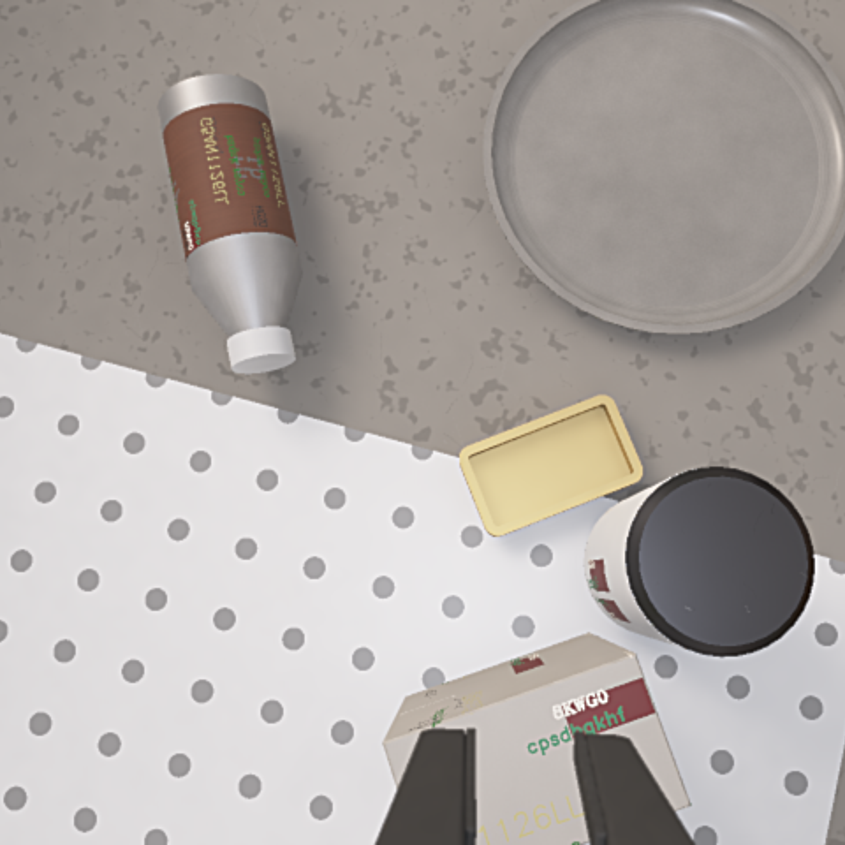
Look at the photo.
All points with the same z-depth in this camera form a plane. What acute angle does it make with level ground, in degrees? 10
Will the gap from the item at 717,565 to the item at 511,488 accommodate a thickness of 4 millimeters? Yep
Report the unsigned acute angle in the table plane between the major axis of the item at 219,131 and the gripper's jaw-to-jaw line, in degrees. 75
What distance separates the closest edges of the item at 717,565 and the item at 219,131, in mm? 161
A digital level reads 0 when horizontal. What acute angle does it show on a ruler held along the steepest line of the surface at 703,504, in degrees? 0
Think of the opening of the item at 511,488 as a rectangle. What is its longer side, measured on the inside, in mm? 71
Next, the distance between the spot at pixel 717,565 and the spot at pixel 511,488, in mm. 140
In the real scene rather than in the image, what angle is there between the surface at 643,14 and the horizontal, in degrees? 21
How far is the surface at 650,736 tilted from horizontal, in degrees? 0
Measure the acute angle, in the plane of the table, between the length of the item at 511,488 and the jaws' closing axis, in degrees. 23
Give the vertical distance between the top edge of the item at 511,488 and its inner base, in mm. 8
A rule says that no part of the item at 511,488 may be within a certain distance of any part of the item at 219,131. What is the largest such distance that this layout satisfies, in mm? 90
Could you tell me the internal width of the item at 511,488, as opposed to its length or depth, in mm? 36
